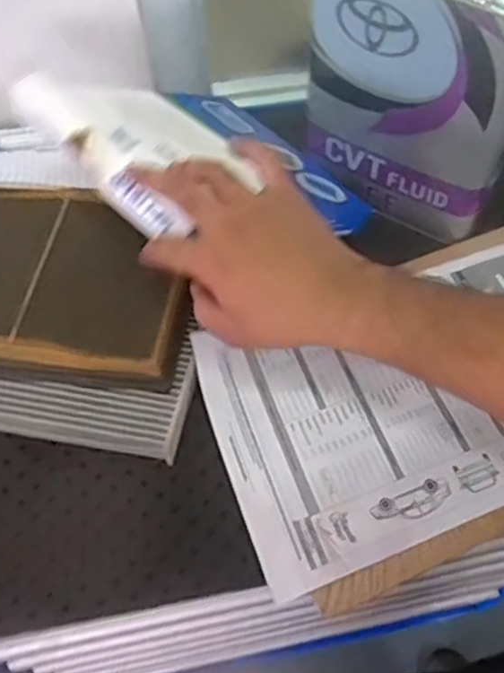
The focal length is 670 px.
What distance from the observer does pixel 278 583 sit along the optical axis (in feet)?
1.55

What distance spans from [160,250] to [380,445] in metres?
0.22

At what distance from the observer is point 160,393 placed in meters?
0.53

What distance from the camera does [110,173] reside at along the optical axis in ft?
1.59

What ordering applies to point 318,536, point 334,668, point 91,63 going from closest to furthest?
point 318,536 < point 91,63 < point 334,668

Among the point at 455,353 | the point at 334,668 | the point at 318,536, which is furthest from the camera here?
the point at 334,668

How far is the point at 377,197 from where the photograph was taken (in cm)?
62.1

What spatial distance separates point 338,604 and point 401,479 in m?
0.10

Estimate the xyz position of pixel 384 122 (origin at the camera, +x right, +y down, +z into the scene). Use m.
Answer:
(0.110, -0.177, 0.541)

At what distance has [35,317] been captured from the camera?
517 millimetres

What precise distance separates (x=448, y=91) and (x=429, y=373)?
22.2 centimetres

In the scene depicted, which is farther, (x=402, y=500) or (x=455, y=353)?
(x=402, y=500)

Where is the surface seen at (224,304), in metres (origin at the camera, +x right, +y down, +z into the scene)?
(-0.016, -0.020, 0.423)

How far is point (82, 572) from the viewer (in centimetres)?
48.8

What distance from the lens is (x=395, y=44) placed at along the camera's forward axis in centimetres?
47.3

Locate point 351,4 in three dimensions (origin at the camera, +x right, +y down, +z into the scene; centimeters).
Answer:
(7.2, -24.1, 47.1)

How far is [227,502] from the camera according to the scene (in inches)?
20.16

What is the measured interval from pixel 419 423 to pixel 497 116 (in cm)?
24.1

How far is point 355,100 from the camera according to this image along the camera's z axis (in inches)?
21.32

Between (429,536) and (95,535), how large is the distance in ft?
0.78

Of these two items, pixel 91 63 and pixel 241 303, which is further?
pixel 91 63

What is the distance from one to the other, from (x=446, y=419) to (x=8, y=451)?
337 mm

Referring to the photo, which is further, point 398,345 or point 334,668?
point 334,668
